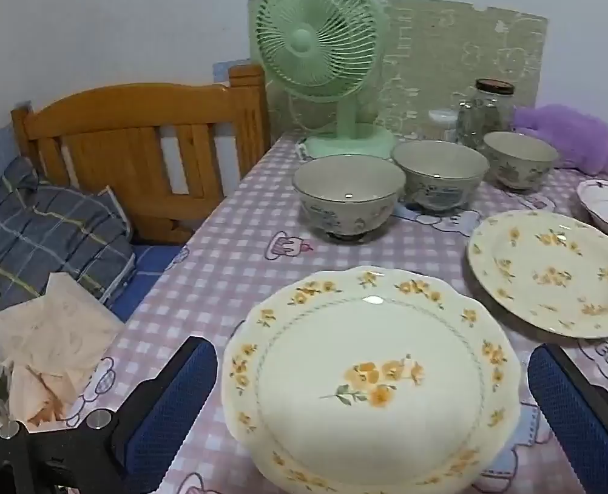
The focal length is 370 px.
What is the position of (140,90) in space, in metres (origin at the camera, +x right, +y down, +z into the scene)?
(-0.401, -0.357, 0.769)

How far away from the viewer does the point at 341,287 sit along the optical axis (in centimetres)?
32.2

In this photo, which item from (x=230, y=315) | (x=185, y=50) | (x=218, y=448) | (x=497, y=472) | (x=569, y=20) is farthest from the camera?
(x=185, y=50)

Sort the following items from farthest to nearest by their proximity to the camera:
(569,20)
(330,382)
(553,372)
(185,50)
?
(185,50) > (569,20) > (330,382) > (553,372)

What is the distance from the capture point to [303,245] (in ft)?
1.38

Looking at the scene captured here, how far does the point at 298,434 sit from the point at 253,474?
43 millimetres

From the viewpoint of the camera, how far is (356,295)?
1.048 ft

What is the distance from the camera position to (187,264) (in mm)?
407

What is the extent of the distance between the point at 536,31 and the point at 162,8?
0.78m

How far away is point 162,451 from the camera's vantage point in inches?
3.06

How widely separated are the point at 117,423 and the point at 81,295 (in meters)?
0.68

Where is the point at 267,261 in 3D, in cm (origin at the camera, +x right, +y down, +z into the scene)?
(-3.9, 1.5, 40.2)

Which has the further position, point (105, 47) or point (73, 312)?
point (105, 47)

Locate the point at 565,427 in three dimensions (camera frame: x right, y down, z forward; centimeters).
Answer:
(6.5, 4.9, 7.1)

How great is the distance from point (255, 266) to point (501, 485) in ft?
1.01

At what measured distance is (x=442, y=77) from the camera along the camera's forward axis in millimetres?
619

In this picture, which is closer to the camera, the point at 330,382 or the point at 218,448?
the point at 218,448

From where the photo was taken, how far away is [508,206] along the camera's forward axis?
1.493 ft

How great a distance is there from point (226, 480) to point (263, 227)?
0.990 ft

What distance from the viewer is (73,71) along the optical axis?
813 mm

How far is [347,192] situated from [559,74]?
512 mm

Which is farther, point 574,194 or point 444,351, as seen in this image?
point 574,194

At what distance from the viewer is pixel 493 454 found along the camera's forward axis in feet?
0.57
